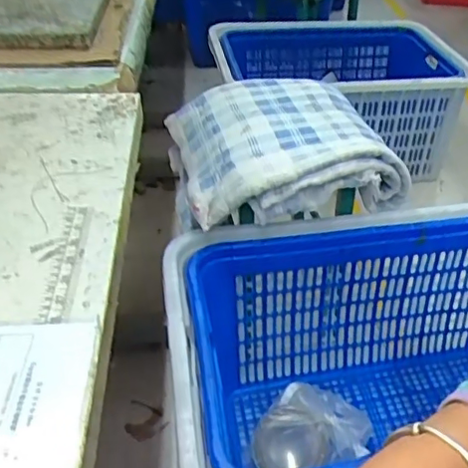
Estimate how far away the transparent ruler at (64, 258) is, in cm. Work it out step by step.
Edge pixels: (80, 206), (52, 322)
Actual size ≈ 10.7 cm
Size in the image = √((80 - 52)² + (322 - 206)²) = 119 px
Focal length ≈ 590 px
Depth = focal length × actual size / size in the image = 590 × 10.7 / 119 = 53.1 cm
